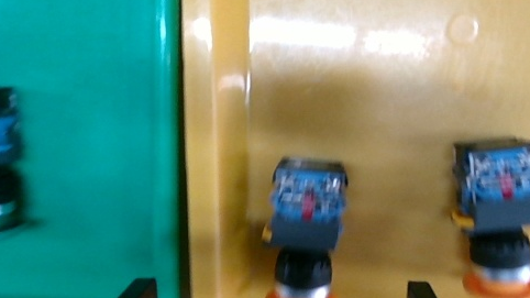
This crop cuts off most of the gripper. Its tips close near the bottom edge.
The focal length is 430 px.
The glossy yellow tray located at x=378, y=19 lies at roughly 21.5 centimetres from the camera.
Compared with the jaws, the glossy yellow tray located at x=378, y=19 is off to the right.
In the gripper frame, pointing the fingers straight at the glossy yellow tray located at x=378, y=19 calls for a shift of 4.4 centimetres right and 11.3 centimetres up.
